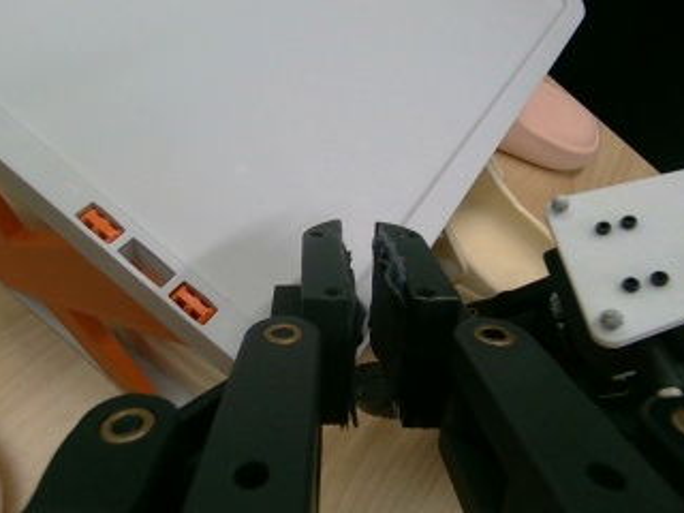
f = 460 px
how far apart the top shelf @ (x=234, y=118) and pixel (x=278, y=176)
0.8 inches

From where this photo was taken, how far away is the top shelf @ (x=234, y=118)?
4.8 inches

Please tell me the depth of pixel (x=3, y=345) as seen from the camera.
8.8 inches

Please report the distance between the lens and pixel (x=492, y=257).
9.5 inches

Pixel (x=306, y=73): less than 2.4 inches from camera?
no

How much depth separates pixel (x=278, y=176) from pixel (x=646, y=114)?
18.3 inches

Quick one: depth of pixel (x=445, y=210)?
5.3 inches

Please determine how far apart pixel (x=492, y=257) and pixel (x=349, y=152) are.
5.3 inches

